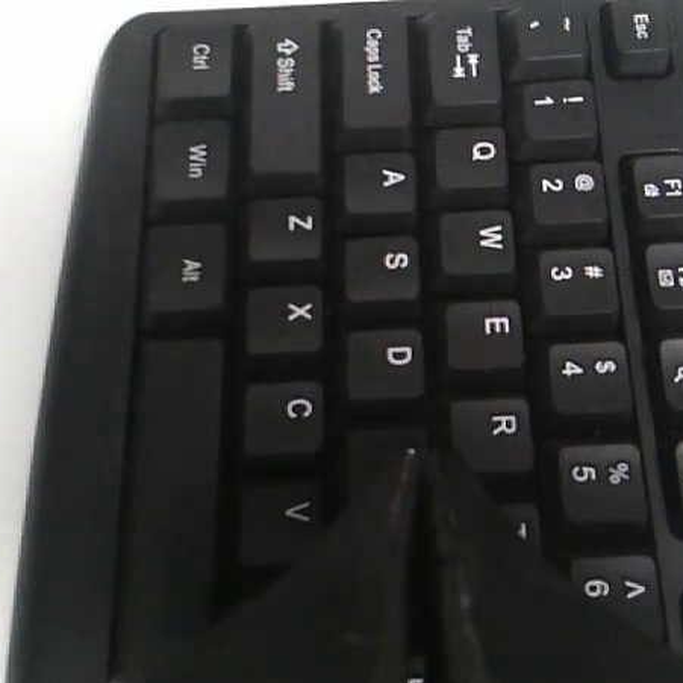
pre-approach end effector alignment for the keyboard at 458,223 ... right by 0.01 m / up by 0.04 m
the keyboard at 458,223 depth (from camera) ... 0.15 m
